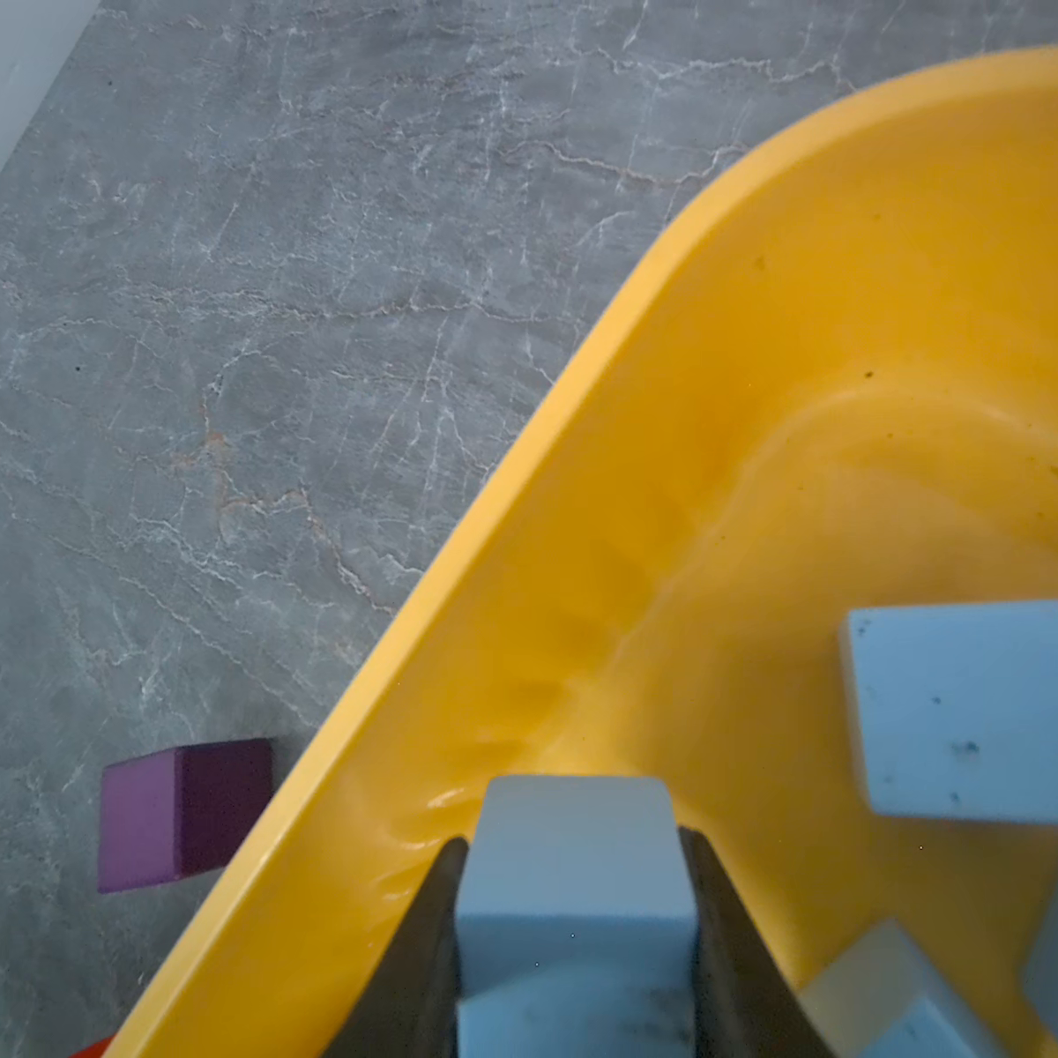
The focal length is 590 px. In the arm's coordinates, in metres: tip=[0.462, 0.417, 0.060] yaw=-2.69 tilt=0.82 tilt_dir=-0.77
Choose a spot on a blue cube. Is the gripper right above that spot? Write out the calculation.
Blue cube: at (884, 1008)
Spot straight below the gripper: (573, 862)
Error right in the image ≈ 0.044 m
Error up in the image ≈ -0.018 m
Image right, in the arm's axes = (cos(yaw), sin(yaw)) = (cos(-2.69), sin(-2.69)) = (-0.900, -0.436)
Image up, in the arm's axes = (-sin(yaw), cos(yaw)) = (0.436, -0.900)
Move = error right × image right + error up × image up = 0.044 × (-0.900, -0.436) + (-0.018) × (0.436, -0.900) = (-0.047, -0.003) m
Target = tip + move = (0.462, 0.417) + (-0.047, -0.003) = (0.415, 0.414) m
Distance to move = √((-0.047)² + (-0.003)²) = 0.047 m
Lined up (within 0.02 m)? 0.047 ≥ 0.02, so no
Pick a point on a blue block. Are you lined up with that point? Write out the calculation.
Blue block: at (972, 725)
Spot straight below the gripper: (573, 862)
Error right in the image ≈ 0.060 m
Error up in the image ≈ 0.021 m
Image right, in the arm's axes = (cos(yaw), sin(yaw)) = (cos(-2.69), sin(-2.69)) = (-0.900, -0.436)
Image up, in the arm's axes = (-sin(yaw), cos(yaw)) = (0.436, -0.900)
Move = error right × image right + error up × image up = 0.060 × (-0.900, -0.436) + 0.021 × (0.436, -0.900) = (-0.045, -0.045) m
Target = tip + move = (0.462, 0.417) + (-0.045, -0.045) = (0.417, 0.372) m
Distance to move = √((-0.045)² + (-0.045)²) = 0.064 m
Lined up (within 0.02 m)? 0.064 ≥ 0.02, so no
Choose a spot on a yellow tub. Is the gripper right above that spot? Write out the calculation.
Yellow tub: at (1020, 343)
Spot straight below the gripper: (573, 862)
Error right in the image ≈ 0.080 m
Error up in the image ≈ 0.081 m
Image right, in the arm's axes = (cos(yaw), sin(yaw)) = (cos(-2.69), sin(-2.69)) = (-0.900, -0.436)
Image up, in the arm's axes = (-sin(yaw), cos(yaw)) = (0.436, -0.900)
Move = error right × image right + error up × image up = 0.080 × (-0.900, -0.436) + 0.081 × (0.436, -0.900) = (-0.037, -0.108) m
Target = tip + move = (0.462, 0.417) + (-0.037, -0.108) = (0.425, 0.309) m
Distance to move = √((-0.037)² + (-0.108)²) = 0.114 m
Lined up (within 0.02 m)? 0.114 ≥ 0.02, so no
